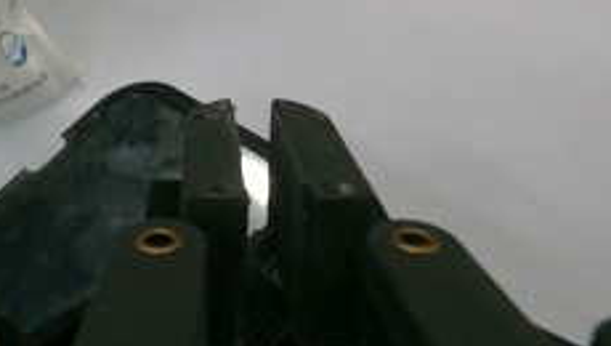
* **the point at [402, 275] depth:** 7.0 centimetres.
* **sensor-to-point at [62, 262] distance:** 12.0 centimetres.
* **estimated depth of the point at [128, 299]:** 6.1 centimetres.
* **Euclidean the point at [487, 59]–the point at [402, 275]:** 20.0 centimetres.
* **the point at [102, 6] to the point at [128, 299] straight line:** 31.4 centimetres.
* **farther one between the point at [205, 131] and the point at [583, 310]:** The point at [583, 310].
